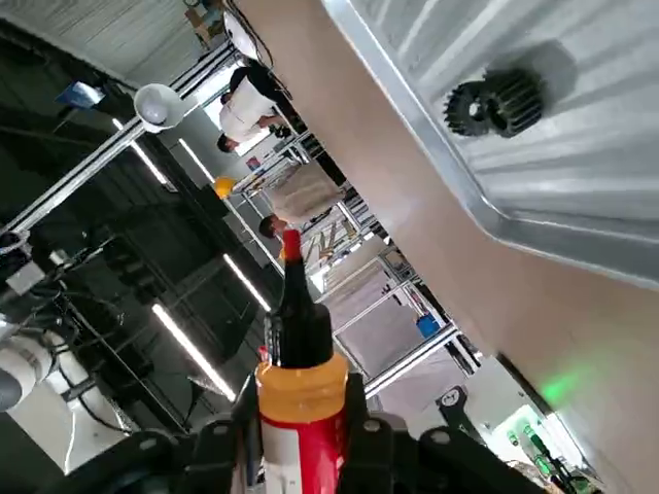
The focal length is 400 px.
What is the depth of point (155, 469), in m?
0.100
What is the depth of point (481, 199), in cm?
25.0
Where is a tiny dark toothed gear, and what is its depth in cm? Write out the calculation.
Location: (465, 118)
Edges: (462, 83), (468, 134)
Span in pixels = √((468 − 462)² + (134 − 83)²) = 51 px
Physical span ≈ 2.1 cm
Depth = focal length × physical span ÷ span in pixels = 400 × 2.1 ÷ 51 = 16.5 cm
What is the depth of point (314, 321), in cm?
12.7
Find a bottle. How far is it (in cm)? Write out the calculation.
Location: (303, 378)
Edges: (264, 361), (345, 361)
Span in pixels = 345 − 264 = 81 px
Physical span ≈ 2.7 cm
Depth = focal length × physical span ÷ span in pixels = 400 × 2.7 ÷ 81 = 13.3 cm
